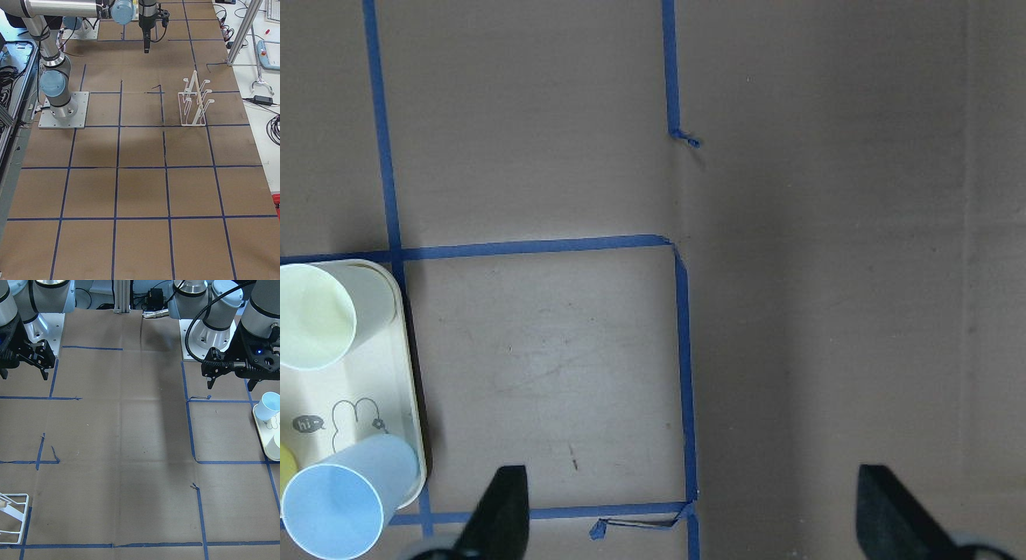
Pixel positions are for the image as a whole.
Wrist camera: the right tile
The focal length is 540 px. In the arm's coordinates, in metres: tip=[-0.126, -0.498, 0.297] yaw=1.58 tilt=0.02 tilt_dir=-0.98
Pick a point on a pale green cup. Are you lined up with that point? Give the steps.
Pale green cup: at (315, 316)
Going straight down, the gripper lands at: (676, 308)
Offset right in the picture: about -0.309 m
Offset up in the picture: about -0.005 m
Picture right, in the arm's axes = (cos(yaw), sin(yaw)) = (cos(1.58), sin(1.58)) = (-0.009, 1.000)
Picture up, in the arm's axes = (-sin(yaw), cos(yaw)) = (-1.000, -0.009)
Move = offset right * picture right + offset up * picture up = -0.309 * (-0.009, 1.000) + (-0.005) * (-1.000, -0.009) = (0.008, -0.309) m
Goal = tip + move = (-0.126, -0.498) + (0.008, -0.309) = (-0.118, -0.807) m
Length of the move = sqrt(0.008^2 + (-0.309)^2) = 0.309 m
Lined up (within 0.02 m)? 0.309 >= 0.02, so no
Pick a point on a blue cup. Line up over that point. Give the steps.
Blue cup: at (344, 507)
Going straight down, the gripper lands at: (676, 308)
Offset right in the picture: about -0.272 m
Offset up in the picture: about -0.156 m
Picture right, in the arm's axes = (cos(yaw), sin(yaw)) = (cos(1.58), sin(1.58)) = (-0.009, 1.000)
Picture up, in the arm's axes = (-sin(yaw), cos(yaw)) = (-1.000, -0.009)
Move = offset right * picture right + offset up * picture up = -0.272 * (-0.009, 1.000) + (-0.156) * (-1.000, -0.009) = (0.158, -0.271) m
Goal = tip + move = (-0.126, -0.498) + (0.158, -0.271) = (0.032, -0.769) m
Length of the move = sqrt(0.158^2 + (-0.271)^2) = 0.314 m
Lined up before moving (within 0.02 m)? 0.314 >= 0.02, so no
